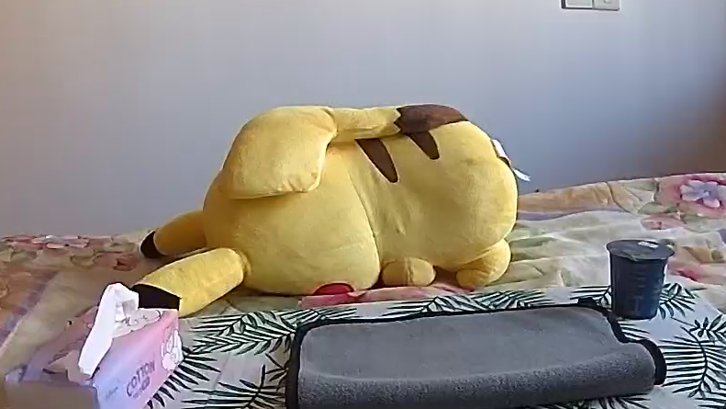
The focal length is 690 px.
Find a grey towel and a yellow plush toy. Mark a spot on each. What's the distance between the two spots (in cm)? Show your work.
Grey towel: pixel (471, 361), depth: about 54.3 cm
Yellow plush toy: pixel (358, 210), depth: about 79.1 cm
Offset in the image plane: about 18.6 cm
Depth offset = 79.1 - 54.3 = 24.8 cm
Distance = sqrt(offset in the image plane^2 + depth offset^2) = sqrt(18.6^2 + 24.8^2) = 31.0 cm
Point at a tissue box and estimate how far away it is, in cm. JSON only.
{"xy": [96, 381], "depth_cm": 44.1}
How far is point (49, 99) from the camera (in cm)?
164.5
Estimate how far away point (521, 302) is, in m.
0.703
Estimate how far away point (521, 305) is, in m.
0.695
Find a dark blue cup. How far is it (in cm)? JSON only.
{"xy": [639, 278], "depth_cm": 63.4}
